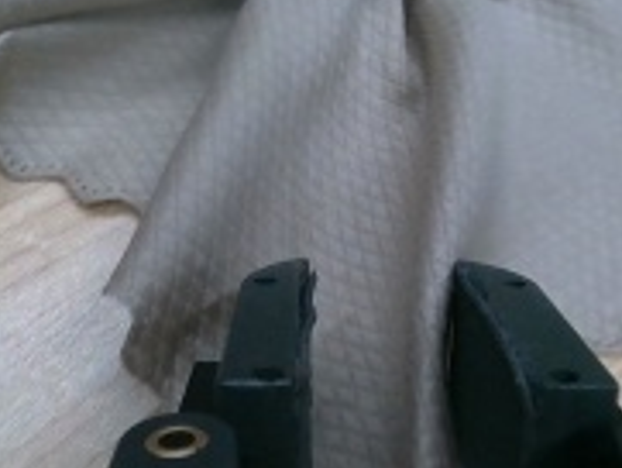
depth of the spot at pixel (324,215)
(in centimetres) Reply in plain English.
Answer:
The camera sees the spot at pixel (324,215) at a depth of 10.7 cm.
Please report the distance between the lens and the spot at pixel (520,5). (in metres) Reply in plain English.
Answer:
The estimated depth of the spot at pixel (520,5) from the camera is 0.151 m.
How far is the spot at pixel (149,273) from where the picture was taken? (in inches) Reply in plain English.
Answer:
The estimated depth of the spot at pixel (149,273) from the camera is 3.8 in.
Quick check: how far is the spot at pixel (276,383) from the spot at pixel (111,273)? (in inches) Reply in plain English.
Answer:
A straight line from the spot at pixel (276,383) to the spot at pixel (111,273) would be 1.8 in long.
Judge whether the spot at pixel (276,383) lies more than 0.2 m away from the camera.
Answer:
No.
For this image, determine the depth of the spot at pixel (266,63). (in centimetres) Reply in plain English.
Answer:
The spot at pixel (266,63) sits 11.2 cm from the camera.
